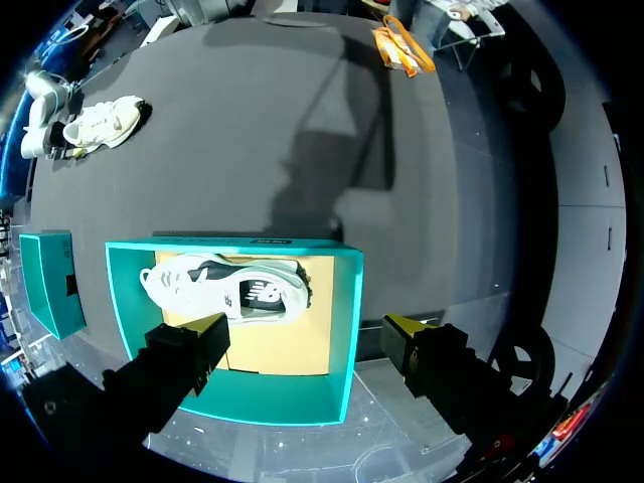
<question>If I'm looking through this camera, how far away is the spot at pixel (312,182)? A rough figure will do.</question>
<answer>0.36 meters</answer>
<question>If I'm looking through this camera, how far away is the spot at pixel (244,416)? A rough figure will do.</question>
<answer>0.26 meters</answer>
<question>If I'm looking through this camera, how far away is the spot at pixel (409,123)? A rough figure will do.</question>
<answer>0.37 meters</answer>
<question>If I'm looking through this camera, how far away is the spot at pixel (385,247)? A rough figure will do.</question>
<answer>0.39 meters</answer>
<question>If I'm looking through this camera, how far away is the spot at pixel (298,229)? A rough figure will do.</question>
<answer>0.37 meters</answer>
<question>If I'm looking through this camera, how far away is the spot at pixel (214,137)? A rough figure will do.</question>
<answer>0.34 meters</answer>
